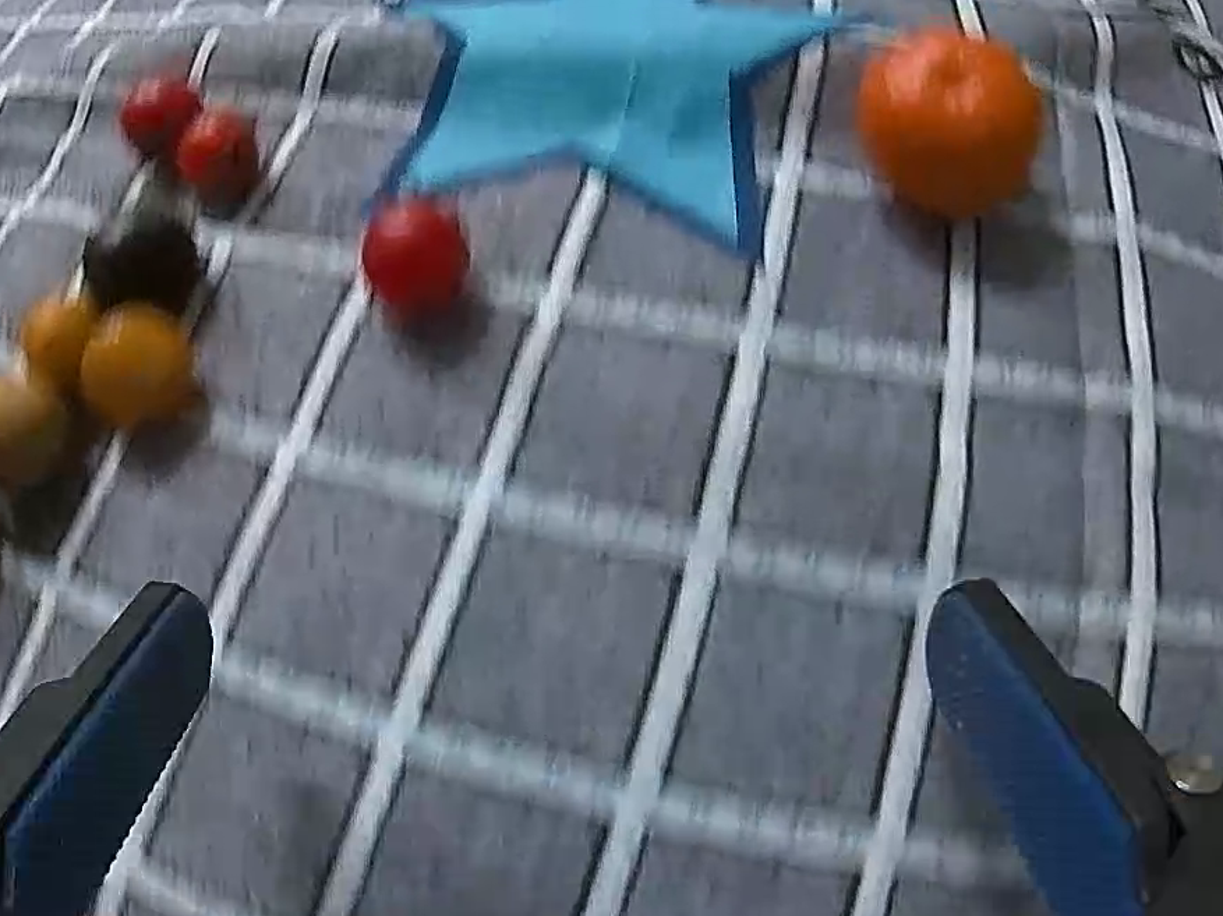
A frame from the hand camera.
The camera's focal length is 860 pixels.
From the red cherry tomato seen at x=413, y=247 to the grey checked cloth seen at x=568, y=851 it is 11 centimetres.
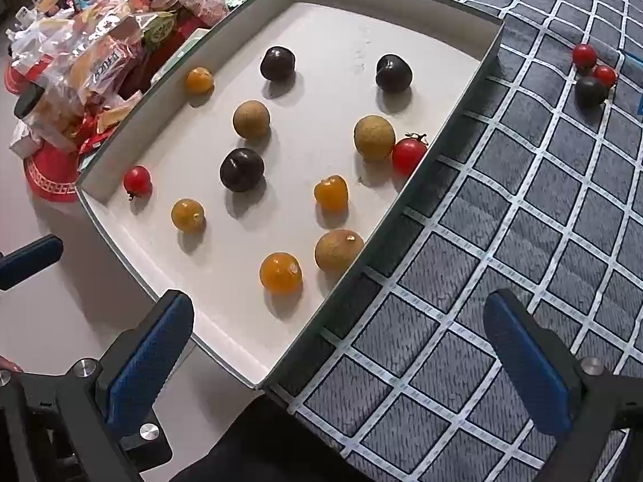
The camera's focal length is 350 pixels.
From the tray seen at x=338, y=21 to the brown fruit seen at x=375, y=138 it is 15 centimetres.
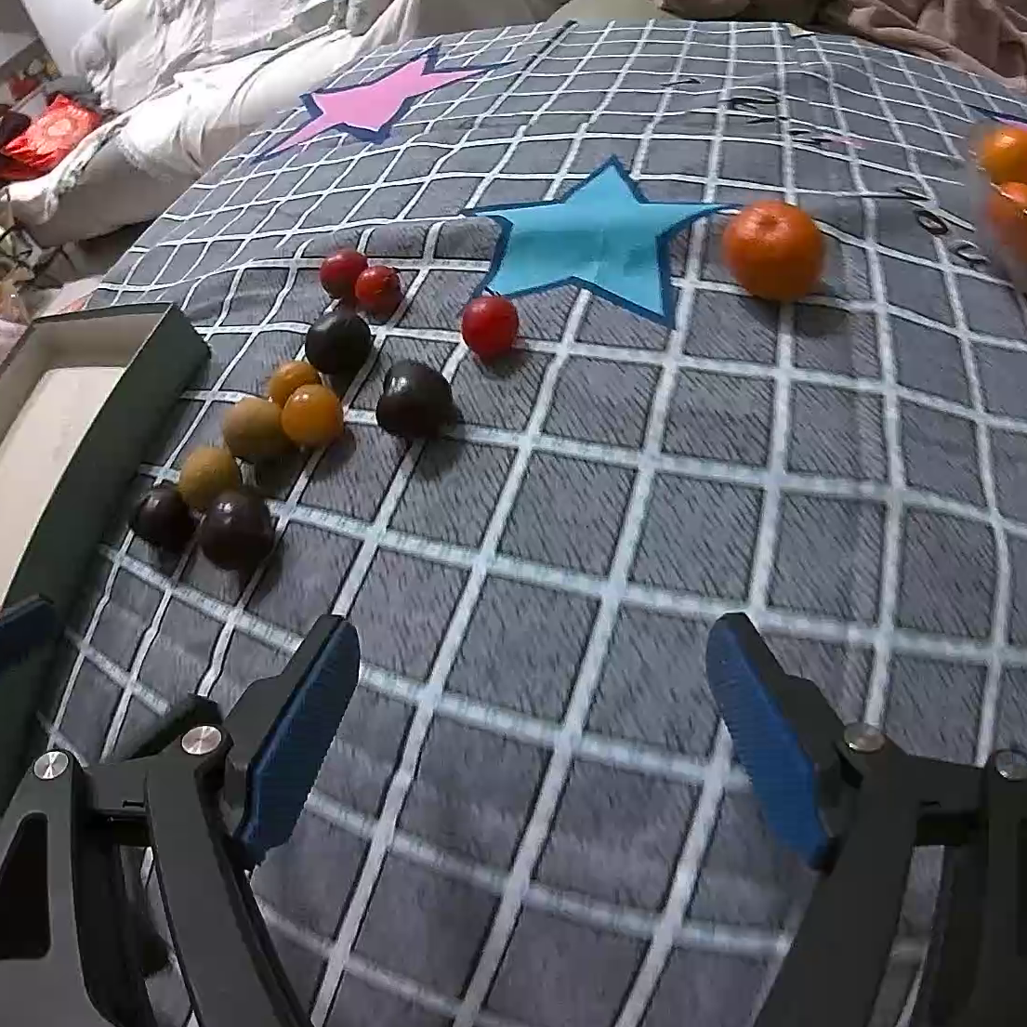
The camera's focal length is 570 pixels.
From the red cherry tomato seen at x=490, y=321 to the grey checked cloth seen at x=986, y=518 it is 18 centimetres.
